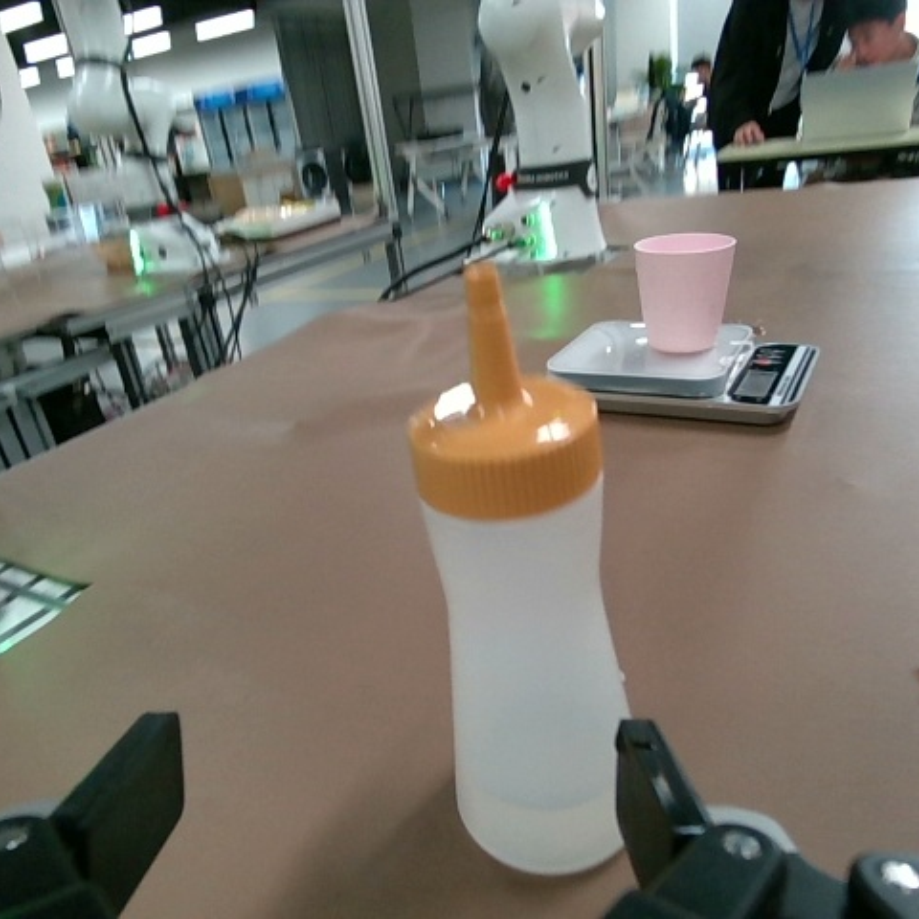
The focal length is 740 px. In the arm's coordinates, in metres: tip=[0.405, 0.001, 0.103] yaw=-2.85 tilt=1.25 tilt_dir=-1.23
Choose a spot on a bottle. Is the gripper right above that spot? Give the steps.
Bottle: at (515, 632)
Where the gripper would land: below the picture
Gap right in the picture ≈ 0.027 m
Gap up in the picture ≈ 0.037 m
Picture right, in the arm's axes = (cos(yaw), sin(yaw)) = (cos(-2.85), sin(-2.85)) = (-0.958, -0.287)
Picture up, in the arm's axes = (-sin(yaw), cos(yaw)) = (0.287, -0.958)
Move = gap right × picture right + gap up × picture up = 0.027 × (-0.958, -0.287) + 0.037 × (0.287, -0.958) = (-0.015, -0.043) m
New position = tip + move = (0.405, 0.001) + (-0.015, -0.043) = (0.390, -0.042) m
Distance to move = √((-0.015)² + (-0.043)²) = 0.046 m
Lined up (within 0.02 m)? 0.046 ≥ 0.02, so no
